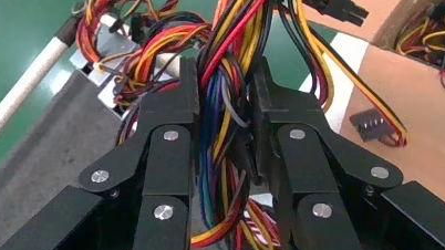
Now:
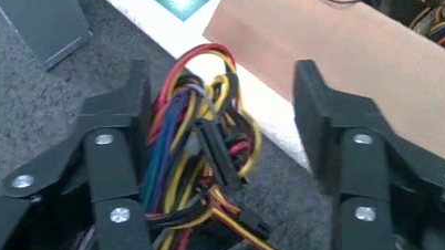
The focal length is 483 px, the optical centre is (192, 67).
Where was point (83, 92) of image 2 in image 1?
hidden
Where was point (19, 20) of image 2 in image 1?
hidden
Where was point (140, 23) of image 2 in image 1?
hidden
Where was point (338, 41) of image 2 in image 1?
out of view
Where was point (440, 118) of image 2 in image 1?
out of view
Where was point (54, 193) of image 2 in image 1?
on the gripper
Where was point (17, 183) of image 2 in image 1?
on the gripper
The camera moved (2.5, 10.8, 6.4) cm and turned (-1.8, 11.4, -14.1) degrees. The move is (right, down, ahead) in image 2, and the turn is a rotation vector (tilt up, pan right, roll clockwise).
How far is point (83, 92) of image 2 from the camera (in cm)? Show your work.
In image 1: hidden, so can't triangulate
Depth ≈ 49.8 cm
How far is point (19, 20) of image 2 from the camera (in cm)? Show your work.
In image 1: hidden, so can't triangulate
Depth ≈ 46.4 cm
